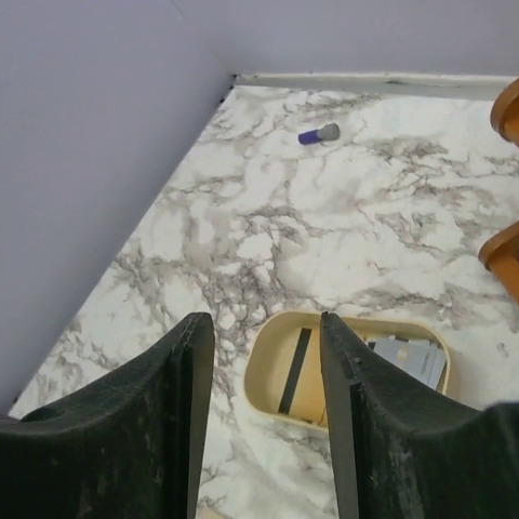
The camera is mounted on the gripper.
Q1. How far does the spot @ x=412, y=359 lie from the point of view of this shot? A rough figure will do.
A1. Measured from the camera, the spot @ x=412, y=359 is 39 centimetres away.

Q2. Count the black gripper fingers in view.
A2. Two gripper fingers.

Q3. how much left or right till im lined up with the spot @ x=412, y=359
A rough figure will do.
A3. With respect to the gripper tips, the lateral displacement of the spot @ x=412, y=359 is 12 centimetres right.

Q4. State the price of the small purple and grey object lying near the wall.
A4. Can't tell its price from the photo.

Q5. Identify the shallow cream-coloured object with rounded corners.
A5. It is a plastic tray or bin holding a few items.

